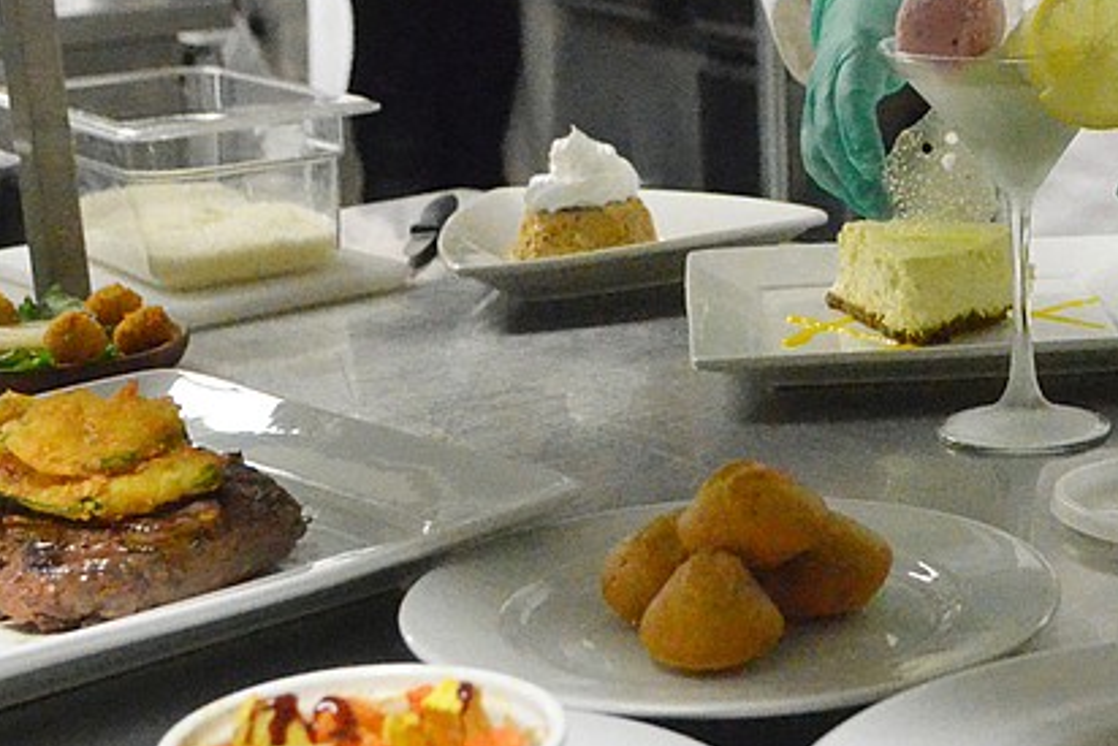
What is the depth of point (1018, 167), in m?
1.507
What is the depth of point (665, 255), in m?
2.053
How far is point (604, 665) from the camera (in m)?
1.146
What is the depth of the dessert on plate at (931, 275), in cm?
168.7
